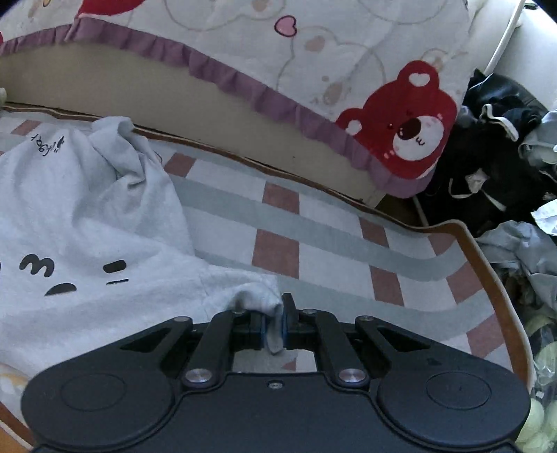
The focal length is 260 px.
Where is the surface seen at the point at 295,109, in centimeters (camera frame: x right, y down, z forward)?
(3.5, -21.9, 39.6)

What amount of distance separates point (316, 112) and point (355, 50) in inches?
5.16

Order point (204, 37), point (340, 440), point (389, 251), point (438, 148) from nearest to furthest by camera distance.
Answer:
point (340, 440) < point (204, 37) < point (438, 148) < point (389, 251)

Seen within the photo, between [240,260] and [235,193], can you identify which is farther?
[235,193]

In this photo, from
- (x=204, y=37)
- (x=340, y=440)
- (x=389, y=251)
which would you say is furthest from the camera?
(x=389, y=251)

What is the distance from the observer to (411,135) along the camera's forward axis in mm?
394

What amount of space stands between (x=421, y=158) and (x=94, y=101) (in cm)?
67.1

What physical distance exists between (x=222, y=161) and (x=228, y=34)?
0.779 feet

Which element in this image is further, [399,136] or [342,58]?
[399,136]

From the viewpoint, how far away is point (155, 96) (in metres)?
0.401

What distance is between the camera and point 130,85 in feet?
1.245

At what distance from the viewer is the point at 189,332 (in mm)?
80

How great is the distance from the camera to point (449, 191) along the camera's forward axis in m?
0.482

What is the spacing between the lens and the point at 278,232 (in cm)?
39.6

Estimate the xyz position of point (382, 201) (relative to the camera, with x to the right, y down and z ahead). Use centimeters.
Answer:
(25.8, -9.5, 58.2)

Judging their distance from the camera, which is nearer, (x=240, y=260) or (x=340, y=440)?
(x=340, y=440)

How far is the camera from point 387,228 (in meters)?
0.530

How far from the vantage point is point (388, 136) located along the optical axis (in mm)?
412

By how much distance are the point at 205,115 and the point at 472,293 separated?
1.949 ft

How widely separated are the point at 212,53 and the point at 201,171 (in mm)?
209

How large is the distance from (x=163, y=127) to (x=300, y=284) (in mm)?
396

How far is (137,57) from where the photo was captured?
1.113 ft

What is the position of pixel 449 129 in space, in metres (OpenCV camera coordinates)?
(0.324, -0.207, 0.368)
